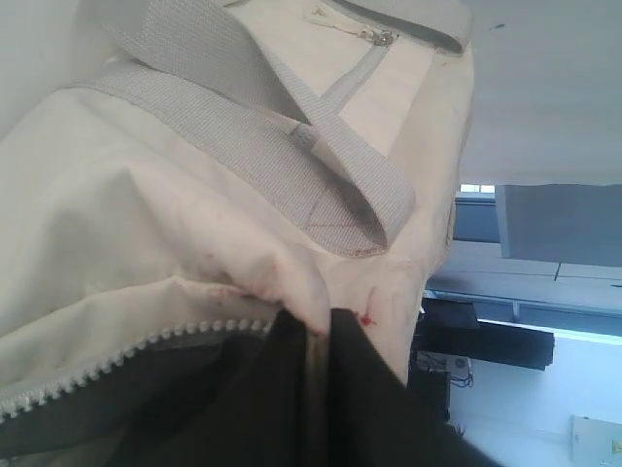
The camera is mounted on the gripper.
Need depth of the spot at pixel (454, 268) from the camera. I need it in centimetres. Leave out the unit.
280.5
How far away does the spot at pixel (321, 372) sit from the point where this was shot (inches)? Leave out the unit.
3.8
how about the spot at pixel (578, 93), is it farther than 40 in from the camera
Nope.
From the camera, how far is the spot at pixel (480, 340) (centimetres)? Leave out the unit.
355.7
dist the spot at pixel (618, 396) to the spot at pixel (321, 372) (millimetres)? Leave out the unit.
4063
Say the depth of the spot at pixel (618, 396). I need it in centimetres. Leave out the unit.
332.8
